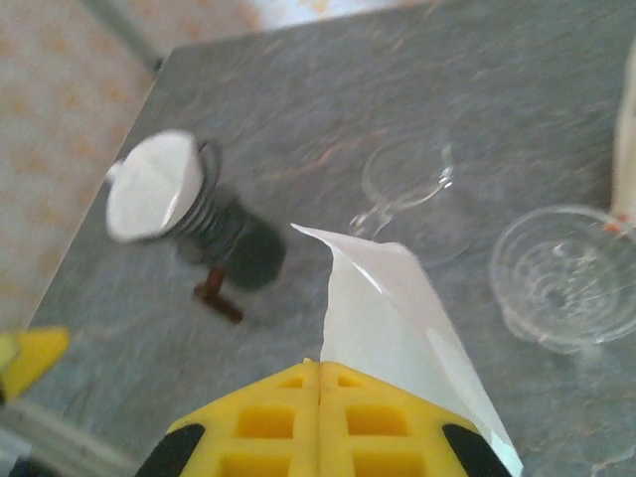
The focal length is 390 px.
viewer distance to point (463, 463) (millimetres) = 53
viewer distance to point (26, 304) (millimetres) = 690
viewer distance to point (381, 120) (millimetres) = 517
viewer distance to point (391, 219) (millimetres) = 450
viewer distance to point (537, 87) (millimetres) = 447
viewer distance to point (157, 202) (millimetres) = 336
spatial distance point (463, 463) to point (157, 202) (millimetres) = 332
